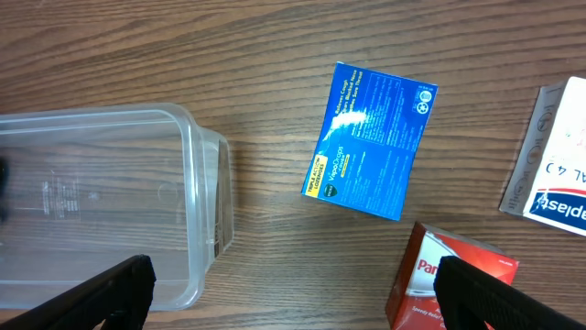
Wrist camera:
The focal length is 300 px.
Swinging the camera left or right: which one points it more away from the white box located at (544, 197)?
left
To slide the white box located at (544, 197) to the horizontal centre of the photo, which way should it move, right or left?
left
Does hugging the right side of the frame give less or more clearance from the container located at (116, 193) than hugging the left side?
more
